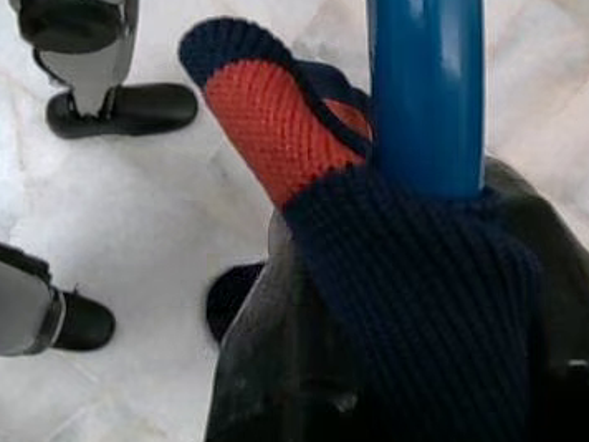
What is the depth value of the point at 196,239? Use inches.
35.8 inches
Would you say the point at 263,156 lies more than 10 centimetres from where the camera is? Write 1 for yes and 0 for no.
0
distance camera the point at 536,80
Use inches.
39.5 inches
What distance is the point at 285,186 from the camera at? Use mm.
63 millimetres
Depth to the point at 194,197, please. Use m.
0.919 metres
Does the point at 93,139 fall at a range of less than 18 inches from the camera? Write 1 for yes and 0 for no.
0
